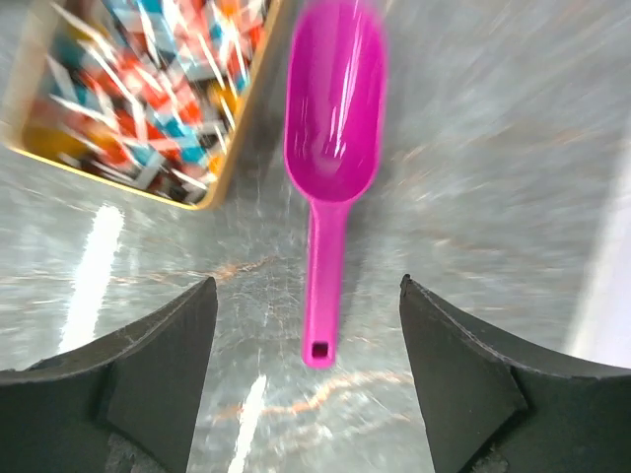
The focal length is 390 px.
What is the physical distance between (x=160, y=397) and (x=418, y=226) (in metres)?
0.225

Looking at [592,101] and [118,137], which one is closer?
[118,137]

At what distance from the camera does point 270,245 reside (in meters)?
0.272

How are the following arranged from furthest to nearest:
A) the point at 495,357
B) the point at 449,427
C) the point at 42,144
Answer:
the point at 42,144 > the point at 449,427 > the point at 495,357

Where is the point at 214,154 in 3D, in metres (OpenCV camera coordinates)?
(-0.065, -0.055, 0.254)

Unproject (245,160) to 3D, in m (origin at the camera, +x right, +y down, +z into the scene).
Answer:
(-0.048, -0.054, 0.268)

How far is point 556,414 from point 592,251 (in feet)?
0.995

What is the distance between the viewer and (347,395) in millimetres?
282

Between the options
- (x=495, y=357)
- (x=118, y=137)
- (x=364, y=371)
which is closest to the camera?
(x=495, y=357)

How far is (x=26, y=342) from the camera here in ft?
0.847

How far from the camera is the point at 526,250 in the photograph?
0.955ft

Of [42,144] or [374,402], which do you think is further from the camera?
[374,402]

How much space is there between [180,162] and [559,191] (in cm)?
27.8

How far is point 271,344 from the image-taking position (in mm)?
275

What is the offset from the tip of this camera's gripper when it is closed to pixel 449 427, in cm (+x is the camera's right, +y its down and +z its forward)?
(3.6, 2.8, -5.1)

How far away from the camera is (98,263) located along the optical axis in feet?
0.856

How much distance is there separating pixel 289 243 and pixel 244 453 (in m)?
0.155

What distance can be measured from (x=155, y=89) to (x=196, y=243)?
0.103 m

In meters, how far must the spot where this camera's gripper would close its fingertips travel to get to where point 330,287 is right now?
0.095

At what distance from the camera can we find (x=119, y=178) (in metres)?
0.253

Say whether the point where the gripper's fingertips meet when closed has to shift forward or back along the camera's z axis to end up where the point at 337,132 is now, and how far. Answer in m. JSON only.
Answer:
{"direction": "forward", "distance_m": 0.087}

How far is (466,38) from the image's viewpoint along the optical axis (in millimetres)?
280

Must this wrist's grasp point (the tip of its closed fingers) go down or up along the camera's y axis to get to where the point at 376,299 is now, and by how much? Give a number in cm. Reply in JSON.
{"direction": "down", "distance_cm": 2.4}

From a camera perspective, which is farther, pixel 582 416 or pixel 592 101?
pixel 592 101

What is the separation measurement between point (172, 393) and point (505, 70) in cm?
30.5

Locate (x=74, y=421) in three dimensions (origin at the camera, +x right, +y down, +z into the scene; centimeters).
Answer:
(-3.8, 2.9, 6.1)

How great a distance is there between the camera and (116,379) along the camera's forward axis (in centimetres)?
7.4
